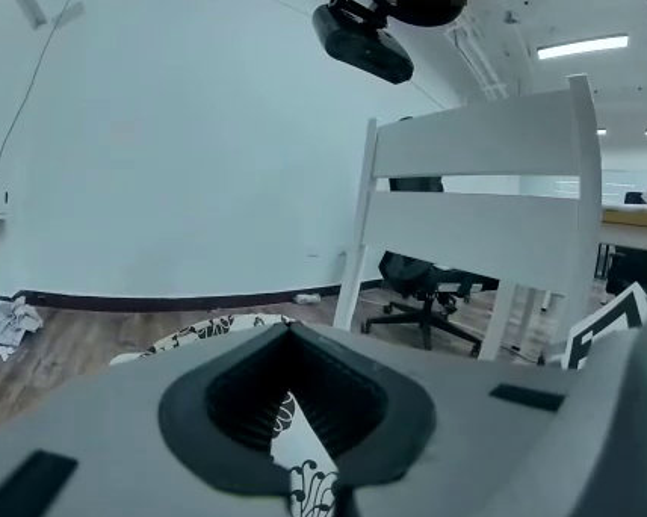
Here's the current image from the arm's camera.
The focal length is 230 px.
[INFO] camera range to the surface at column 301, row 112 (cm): 122
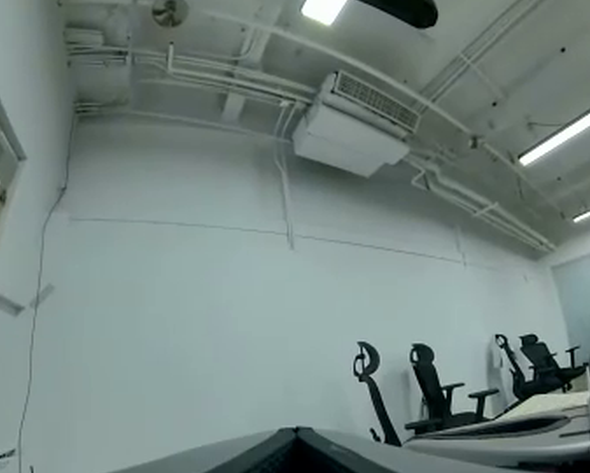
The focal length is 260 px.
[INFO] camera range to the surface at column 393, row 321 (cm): 210
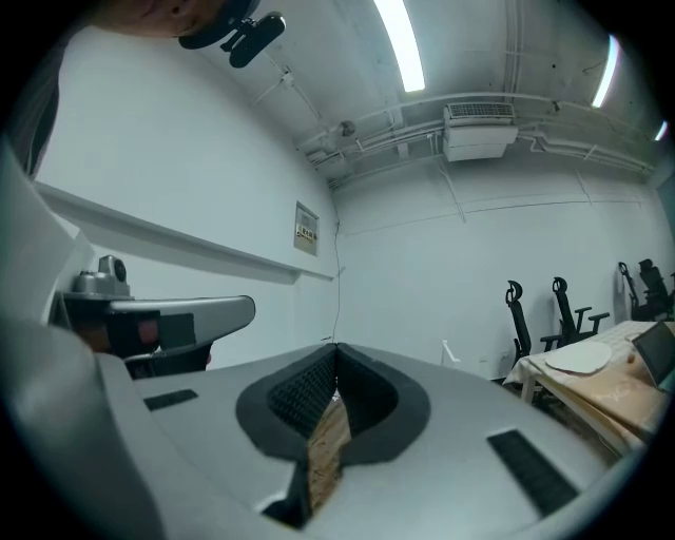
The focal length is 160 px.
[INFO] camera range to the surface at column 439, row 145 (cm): 156
